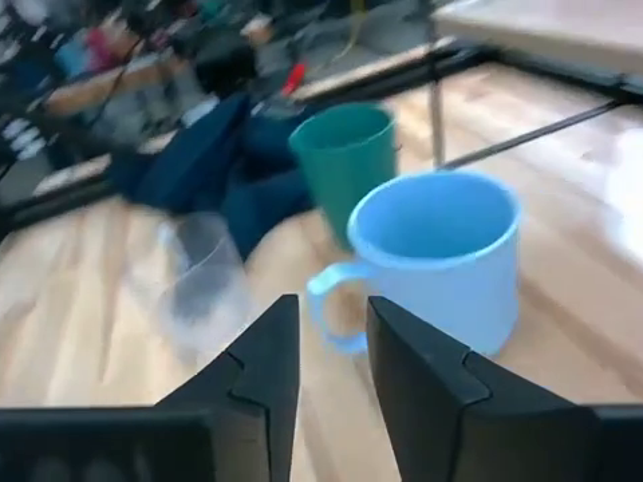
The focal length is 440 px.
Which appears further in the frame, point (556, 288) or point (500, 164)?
point (500, 164)

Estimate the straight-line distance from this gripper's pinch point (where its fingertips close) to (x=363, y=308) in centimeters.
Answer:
20.9

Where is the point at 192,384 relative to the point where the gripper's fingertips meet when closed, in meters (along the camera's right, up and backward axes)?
(-0.024, -0.003, 0.048)

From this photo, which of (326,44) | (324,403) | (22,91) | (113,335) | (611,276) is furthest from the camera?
(326,44)

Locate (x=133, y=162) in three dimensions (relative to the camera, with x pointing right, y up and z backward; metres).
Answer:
(-0.244, 0.102, -0.554)

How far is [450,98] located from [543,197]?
25.7 centimetres

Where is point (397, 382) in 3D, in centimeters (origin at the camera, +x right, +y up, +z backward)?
(1.5, -2.8, -8.7)

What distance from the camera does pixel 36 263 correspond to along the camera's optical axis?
1.603 ft

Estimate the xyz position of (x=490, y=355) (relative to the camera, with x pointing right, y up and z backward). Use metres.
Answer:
(0.099, -0.067, -0.260)

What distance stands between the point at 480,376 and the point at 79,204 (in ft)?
2.057

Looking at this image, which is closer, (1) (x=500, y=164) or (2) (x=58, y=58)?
(1) (x=500, y=164)

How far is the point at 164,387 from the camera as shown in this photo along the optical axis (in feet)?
0.977

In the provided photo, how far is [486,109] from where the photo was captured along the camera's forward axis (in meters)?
0.524

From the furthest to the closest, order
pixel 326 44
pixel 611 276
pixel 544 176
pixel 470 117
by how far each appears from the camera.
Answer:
pixel 326 44 > pixel 470 117 > pixel 544 176 > pixel 611 276

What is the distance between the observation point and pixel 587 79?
49.9cm

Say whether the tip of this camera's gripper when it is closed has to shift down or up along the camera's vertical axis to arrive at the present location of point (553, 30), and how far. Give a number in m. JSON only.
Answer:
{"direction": "up", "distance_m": 0.135}

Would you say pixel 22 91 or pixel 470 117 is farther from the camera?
pixel 22 91

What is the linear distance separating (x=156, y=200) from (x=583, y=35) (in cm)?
43.9

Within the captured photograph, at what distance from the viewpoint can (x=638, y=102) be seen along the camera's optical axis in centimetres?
44.6

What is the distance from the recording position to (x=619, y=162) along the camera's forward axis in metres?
0.381

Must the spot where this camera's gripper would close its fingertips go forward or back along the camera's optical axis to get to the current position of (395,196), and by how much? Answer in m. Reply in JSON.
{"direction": "forward", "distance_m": 0.155}

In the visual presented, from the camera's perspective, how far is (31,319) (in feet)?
1.308

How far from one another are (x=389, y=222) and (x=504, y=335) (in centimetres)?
9.1

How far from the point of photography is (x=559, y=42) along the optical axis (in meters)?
0.240

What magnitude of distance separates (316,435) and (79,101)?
149.4 centimetres

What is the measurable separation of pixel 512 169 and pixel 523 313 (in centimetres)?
18.0

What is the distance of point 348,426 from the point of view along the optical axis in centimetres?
24.6
